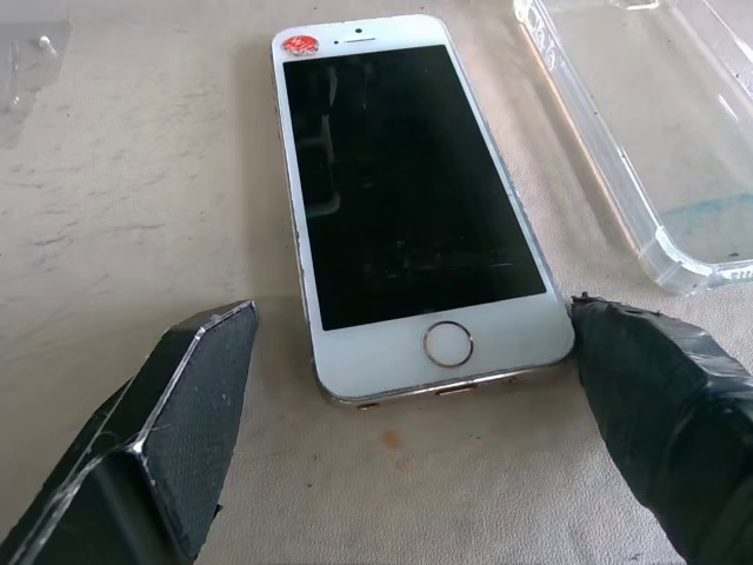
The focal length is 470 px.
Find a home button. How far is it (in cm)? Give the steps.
Pixel: (448, 341)
Endpoints: (422, 344), (473, 344)
Apparent size = 473 − 422 = 51 px
Physical size ≈ 1.0 cm
Distance = focal length × physical size ÷ apparent size = 470 × 1.0 ÷ 51 = 9.2 cm
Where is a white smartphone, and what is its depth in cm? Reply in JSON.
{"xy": [427, 287], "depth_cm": 10.1}
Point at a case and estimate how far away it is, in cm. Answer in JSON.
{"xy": [652, 75], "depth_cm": 14.5}
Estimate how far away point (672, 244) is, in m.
0.11
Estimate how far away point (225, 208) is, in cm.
12.0
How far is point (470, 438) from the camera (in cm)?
9.5
